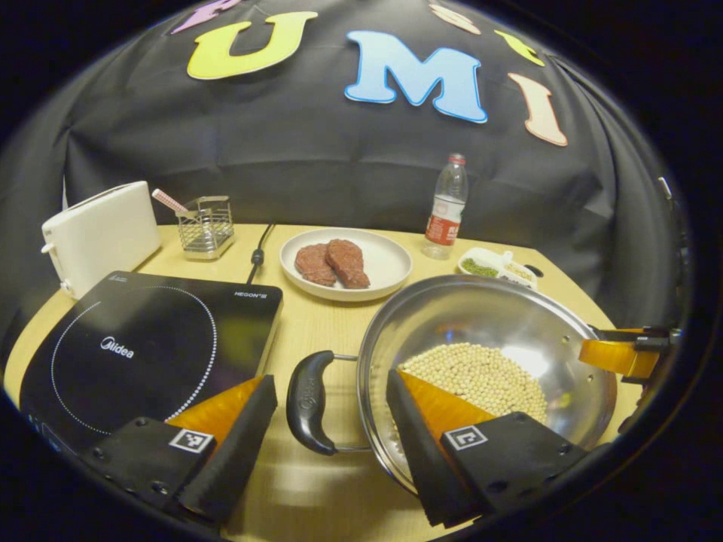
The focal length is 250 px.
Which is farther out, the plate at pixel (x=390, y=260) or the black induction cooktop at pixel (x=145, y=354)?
the plate
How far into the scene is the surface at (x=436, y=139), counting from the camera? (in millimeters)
482 millimeters
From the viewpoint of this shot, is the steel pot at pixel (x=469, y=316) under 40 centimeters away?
yes
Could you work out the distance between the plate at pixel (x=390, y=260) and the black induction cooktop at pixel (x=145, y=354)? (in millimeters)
388 millimeters
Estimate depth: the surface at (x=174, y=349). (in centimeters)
14.0 centimeters
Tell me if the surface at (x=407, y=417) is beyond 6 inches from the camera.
no
